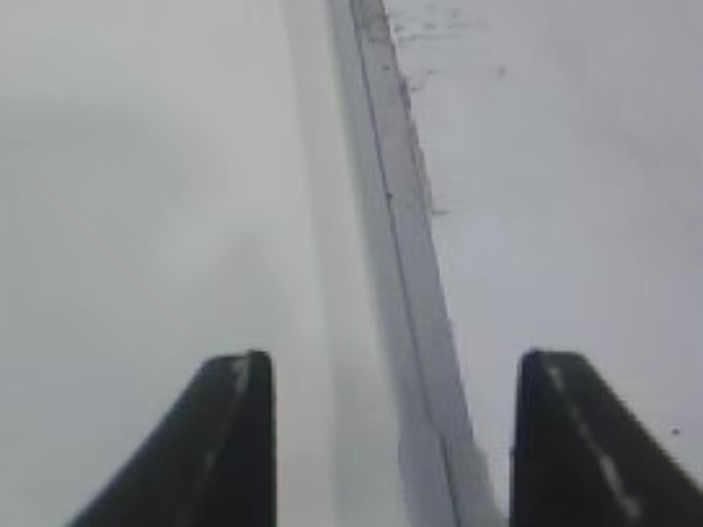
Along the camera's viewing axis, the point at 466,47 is 40.0 centimeters out.
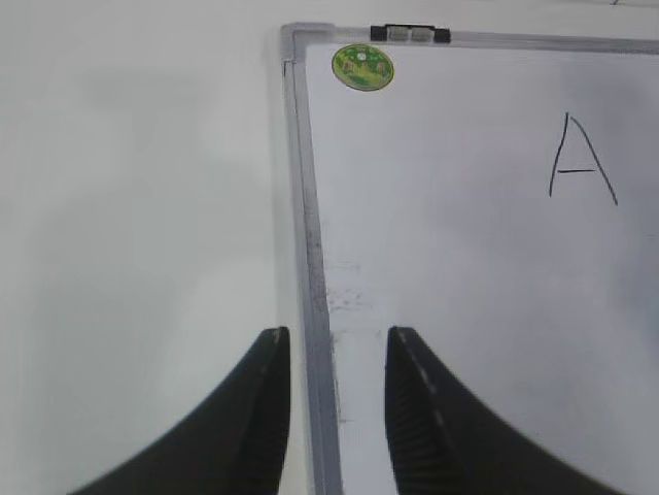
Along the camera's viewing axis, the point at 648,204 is 41.3 centimeters out.
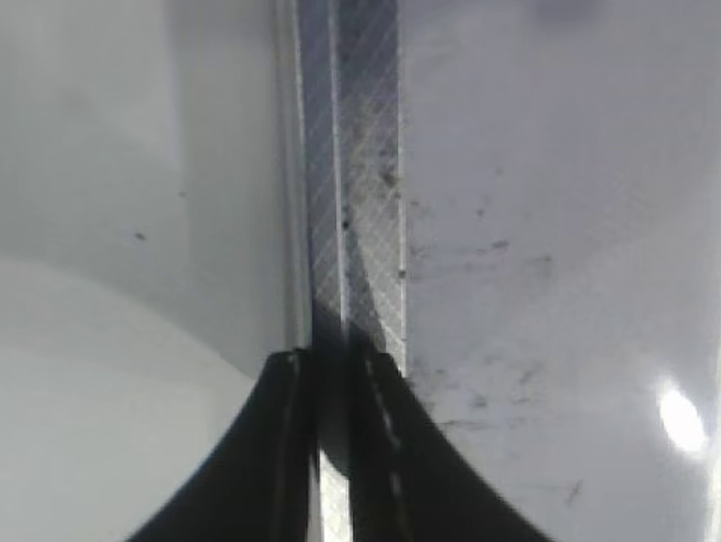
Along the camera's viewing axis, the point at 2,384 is 11.6 centimeters out.
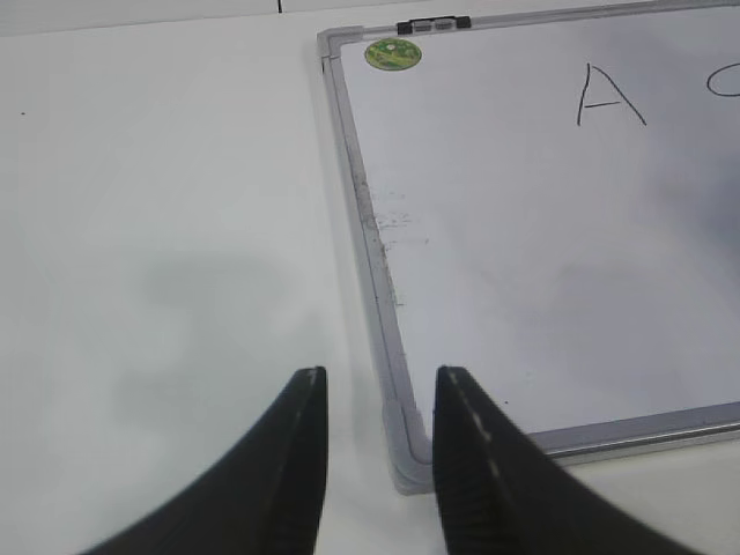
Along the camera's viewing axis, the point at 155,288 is 38.4 centimeters out.
